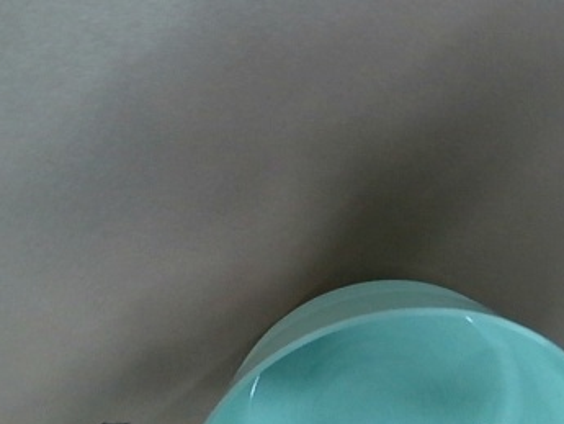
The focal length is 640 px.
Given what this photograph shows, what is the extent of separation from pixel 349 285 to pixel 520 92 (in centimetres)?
7.7

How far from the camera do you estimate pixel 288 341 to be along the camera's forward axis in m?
0.154

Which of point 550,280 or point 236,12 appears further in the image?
point 550,280

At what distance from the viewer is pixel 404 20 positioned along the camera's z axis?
0.172 m

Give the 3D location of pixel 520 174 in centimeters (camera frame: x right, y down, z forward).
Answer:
(7.3, -1.1, 18.6)

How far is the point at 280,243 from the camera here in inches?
7.55

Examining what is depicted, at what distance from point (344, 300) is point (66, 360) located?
0.091 metres

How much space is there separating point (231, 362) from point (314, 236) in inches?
1.95

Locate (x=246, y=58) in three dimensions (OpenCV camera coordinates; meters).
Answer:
(-0.009, -0.042, 0.174)

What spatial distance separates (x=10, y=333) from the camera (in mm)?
200

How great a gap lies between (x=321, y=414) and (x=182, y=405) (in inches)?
1.77

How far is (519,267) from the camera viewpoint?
19.6 centimetres

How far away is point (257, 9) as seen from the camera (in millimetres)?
170

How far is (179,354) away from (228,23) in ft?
0.334

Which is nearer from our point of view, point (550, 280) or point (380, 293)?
point (380, 293)

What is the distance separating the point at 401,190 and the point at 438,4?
0.054m

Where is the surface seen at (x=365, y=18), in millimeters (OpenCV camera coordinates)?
(23, -53, 171)

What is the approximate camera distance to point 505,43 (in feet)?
0.570

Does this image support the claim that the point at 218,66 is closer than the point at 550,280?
Yes

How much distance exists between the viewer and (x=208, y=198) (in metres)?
0.187

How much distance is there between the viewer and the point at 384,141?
0.182 meters
